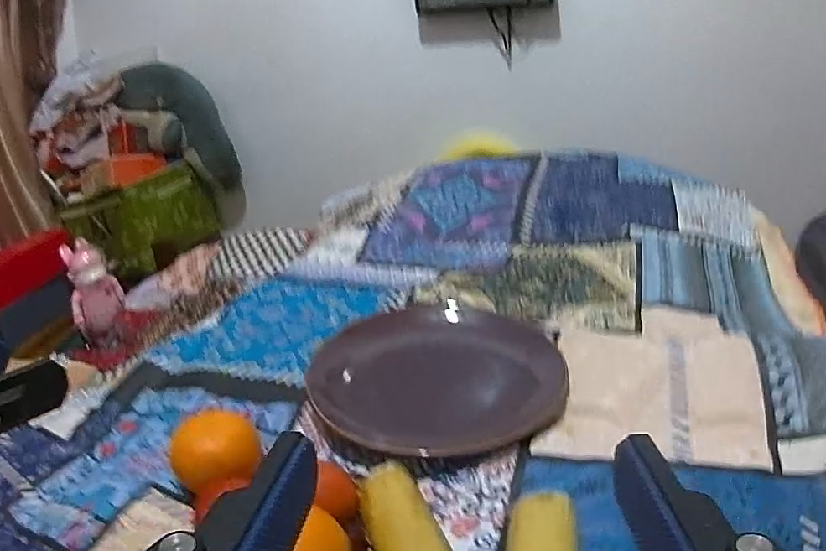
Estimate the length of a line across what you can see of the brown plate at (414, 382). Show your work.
True size ≈ 19.3 cm
Edge pixels: (307, 391), (567, 372)
Size in the image = sqrt((567 - 307)^2 + (391 - 372)^2) = 261 px
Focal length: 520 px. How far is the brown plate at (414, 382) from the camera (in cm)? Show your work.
Distance from the camera = focal length * true size / size in the image = 520 * 19.3 / 261 = 38.5 cm
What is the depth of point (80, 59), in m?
1.523
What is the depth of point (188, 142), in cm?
153.1
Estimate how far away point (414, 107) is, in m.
1.517
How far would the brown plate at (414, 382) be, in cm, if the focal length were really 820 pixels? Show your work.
Distance from the camera = focal length * true size / size in the image = 820 * 19.3 / 261 = 60.6 cm
